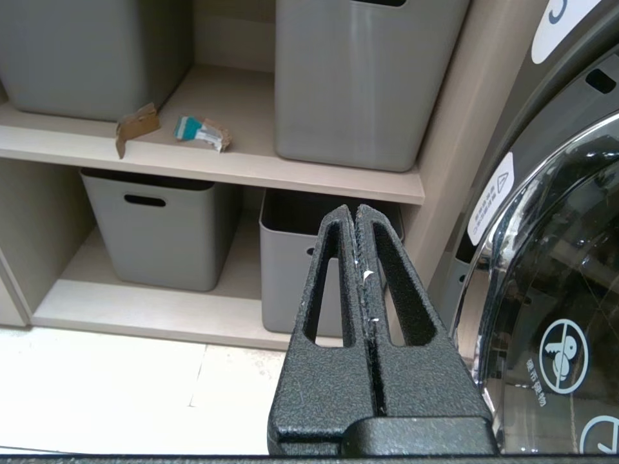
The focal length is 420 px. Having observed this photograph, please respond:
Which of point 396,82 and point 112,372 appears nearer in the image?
point 396,82

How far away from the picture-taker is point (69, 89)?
65.1 cm

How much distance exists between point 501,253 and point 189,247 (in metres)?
0.631

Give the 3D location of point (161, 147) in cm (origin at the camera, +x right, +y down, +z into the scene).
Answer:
(-23.0, -13.1, 65.3)

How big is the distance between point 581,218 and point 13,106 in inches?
31.82

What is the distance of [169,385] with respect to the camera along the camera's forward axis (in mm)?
800

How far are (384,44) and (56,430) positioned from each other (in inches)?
32.02

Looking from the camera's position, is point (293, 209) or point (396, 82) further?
point (293, 209)

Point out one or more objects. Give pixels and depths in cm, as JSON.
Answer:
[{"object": "washing machine door", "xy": [614, 290], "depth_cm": 25.1}, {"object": "crumpled teal-and-white wrapper", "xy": [201, 131], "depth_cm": 67.4}]

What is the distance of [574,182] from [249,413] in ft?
2.238

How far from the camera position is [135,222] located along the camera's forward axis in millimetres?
806

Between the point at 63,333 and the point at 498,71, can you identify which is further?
the point at 63,333

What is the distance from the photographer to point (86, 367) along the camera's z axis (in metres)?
0.809

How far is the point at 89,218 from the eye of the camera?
3.341 feet

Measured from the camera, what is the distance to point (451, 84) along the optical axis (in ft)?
1.809

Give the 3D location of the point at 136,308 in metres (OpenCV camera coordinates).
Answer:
(-0.369, 0.162, 0.894)

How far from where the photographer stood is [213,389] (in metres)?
0.801

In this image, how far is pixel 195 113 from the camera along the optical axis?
0.750 meters
